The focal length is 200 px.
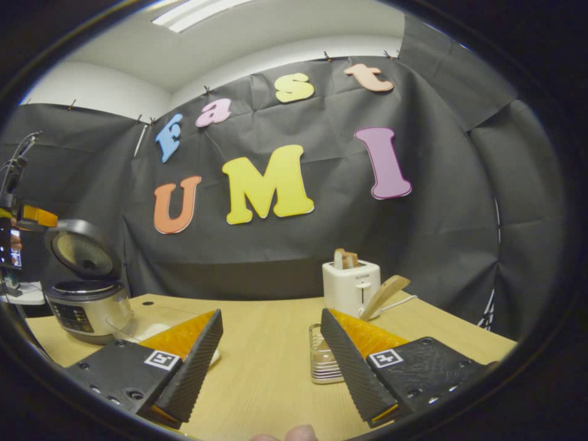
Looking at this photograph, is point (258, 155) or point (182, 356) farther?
point (258, 155)

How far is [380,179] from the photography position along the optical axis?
66.9 cm

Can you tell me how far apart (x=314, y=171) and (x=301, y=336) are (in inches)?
24.33

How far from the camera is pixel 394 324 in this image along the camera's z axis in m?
0.39

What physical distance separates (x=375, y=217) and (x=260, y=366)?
61.3 centimetres

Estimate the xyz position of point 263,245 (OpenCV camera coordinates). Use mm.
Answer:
(-112, 103, 744)

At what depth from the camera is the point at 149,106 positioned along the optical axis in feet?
4.07

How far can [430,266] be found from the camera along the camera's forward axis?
60.4 cm

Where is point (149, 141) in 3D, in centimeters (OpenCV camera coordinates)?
(-99.3, -68.8, 107.0)

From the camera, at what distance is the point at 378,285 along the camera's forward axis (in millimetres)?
458

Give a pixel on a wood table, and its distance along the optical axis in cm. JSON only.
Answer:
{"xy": [271, 355], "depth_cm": 32.3}

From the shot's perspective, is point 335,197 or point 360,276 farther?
point 335,197

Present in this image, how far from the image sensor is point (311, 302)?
66.4 cm

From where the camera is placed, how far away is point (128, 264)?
0.92m

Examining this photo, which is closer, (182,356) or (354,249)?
(182,356)

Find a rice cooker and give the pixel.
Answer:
(84,303)

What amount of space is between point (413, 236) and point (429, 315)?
0.34m

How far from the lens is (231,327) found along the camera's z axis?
1.563 ft

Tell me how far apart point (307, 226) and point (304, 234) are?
0.103 ft
